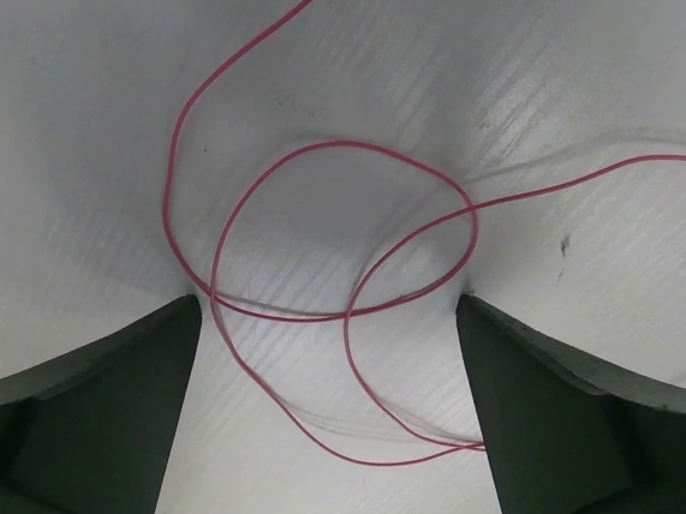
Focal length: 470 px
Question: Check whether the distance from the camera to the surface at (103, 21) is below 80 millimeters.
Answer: no

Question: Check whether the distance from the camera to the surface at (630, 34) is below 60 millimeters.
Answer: no

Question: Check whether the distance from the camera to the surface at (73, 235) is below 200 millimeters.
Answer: yes

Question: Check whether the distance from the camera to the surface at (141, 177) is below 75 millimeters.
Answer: no

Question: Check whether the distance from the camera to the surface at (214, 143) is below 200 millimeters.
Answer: yes

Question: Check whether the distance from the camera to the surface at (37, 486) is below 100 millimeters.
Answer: yes

